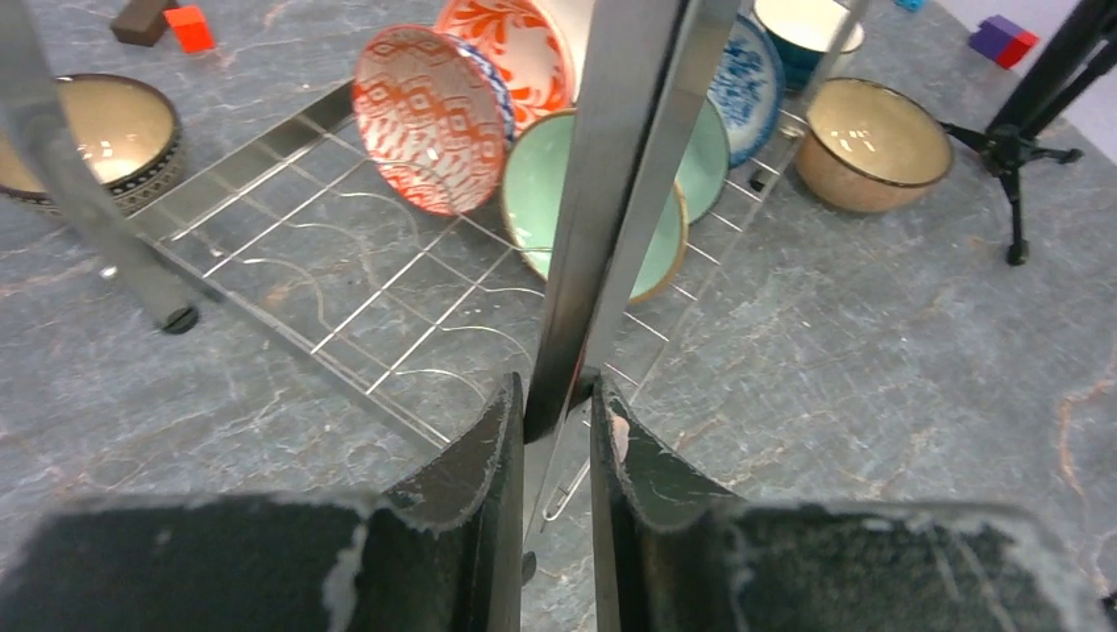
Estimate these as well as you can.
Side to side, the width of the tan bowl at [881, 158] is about 11.2 cm.
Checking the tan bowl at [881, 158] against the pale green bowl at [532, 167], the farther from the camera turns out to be the tan bowl.
